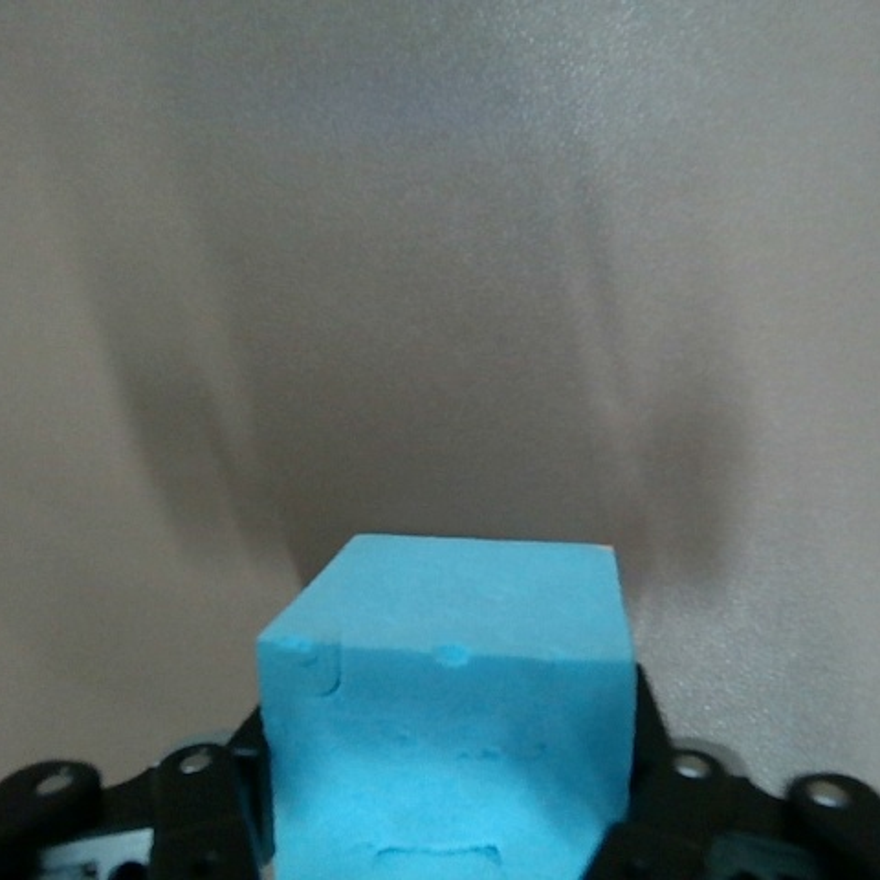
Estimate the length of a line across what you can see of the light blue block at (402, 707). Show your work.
Physical size ≈ 6.1 cm
Endpoints: (263, 707), (633, 707)
Size in pixels = 633 − 263 = 370 px
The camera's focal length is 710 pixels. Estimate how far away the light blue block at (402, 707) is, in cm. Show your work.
Distance = focal length × physical size / size in pixels = 710 × 6.1 / 370 = 11.7 cm
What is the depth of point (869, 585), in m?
0.16
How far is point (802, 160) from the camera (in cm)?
14.6
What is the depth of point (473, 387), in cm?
16.3
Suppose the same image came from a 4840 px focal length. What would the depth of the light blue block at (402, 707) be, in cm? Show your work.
Distance = focal length × physical size / size in pixels = 4840 × 6.1 / 370 = 79.8 cm
